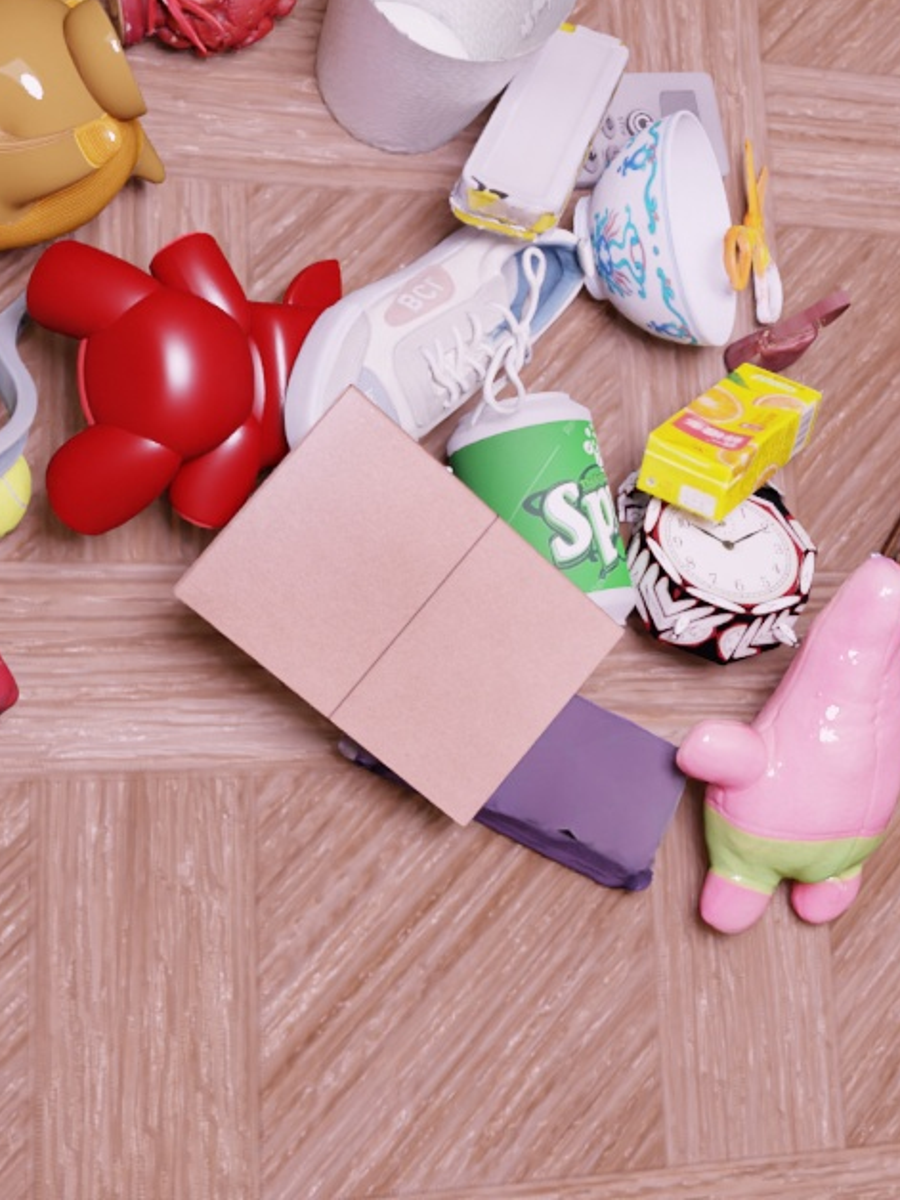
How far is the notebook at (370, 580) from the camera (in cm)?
93.8
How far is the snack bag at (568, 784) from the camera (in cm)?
101.2
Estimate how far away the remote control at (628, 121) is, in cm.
113.8
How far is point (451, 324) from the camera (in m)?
0.94
